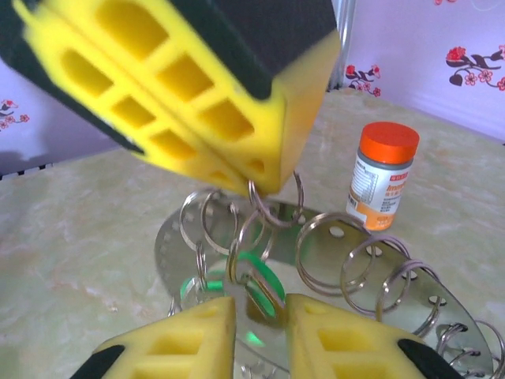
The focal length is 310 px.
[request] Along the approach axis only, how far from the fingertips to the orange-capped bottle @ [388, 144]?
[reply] 19.7 centimetres
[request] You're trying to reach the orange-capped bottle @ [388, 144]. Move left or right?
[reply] right
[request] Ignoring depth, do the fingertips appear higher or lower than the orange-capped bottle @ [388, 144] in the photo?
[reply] lower
